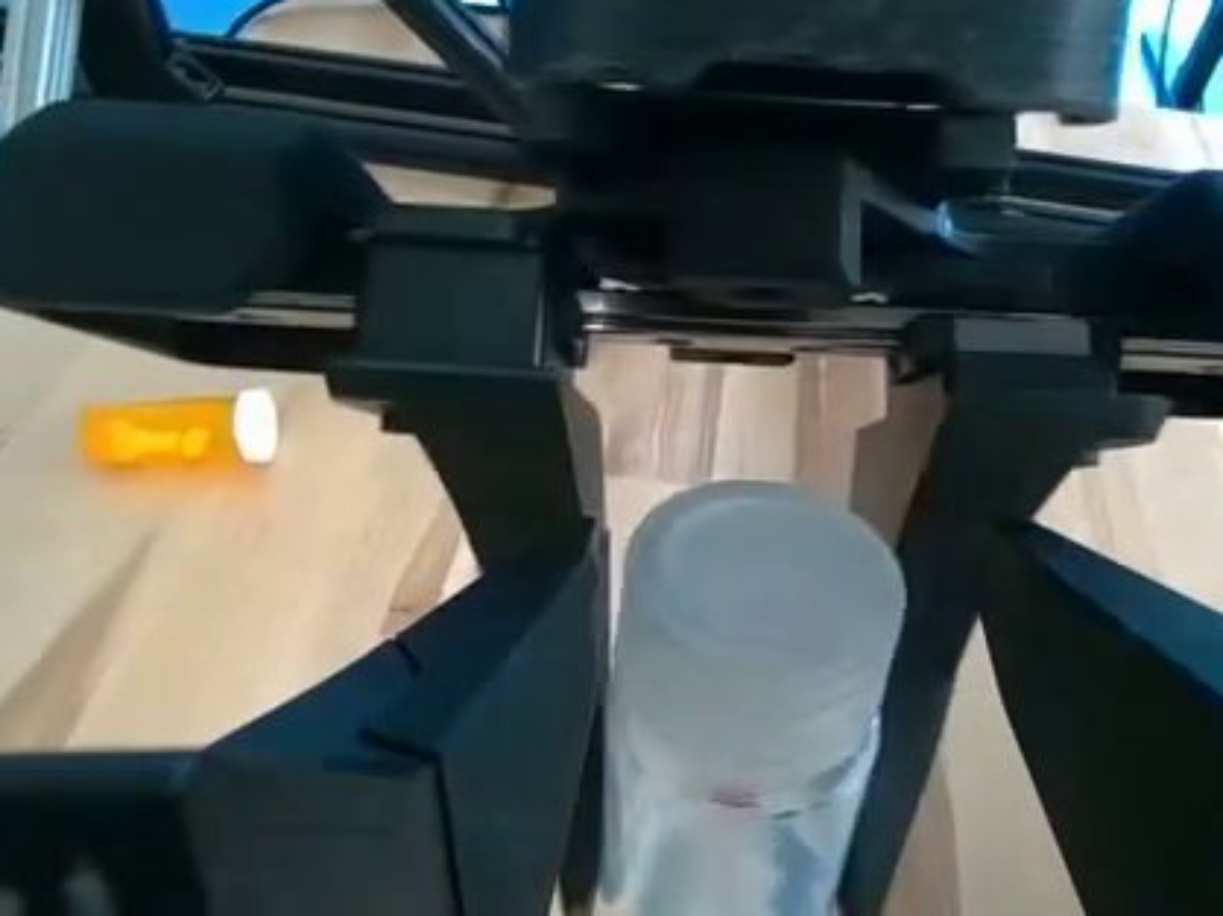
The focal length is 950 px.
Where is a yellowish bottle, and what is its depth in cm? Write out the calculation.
Pixel: (212, 431)
Endpoints: (82, 444), (277, 425)
Size in the image = √((277 - 82)² + (444 - 425)²) = 196 px
True size ≈ 6.7 cm
Depth = focal length × true size / size in the image = 950 × 6.7 / 196 = 32.5 cm
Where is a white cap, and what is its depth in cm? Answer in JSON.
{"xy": [765, 580], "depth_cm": 11.0}
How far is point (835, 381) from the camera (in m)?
0.415
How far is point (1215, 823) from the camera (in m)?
0.064
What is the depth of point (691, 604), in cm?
10.5
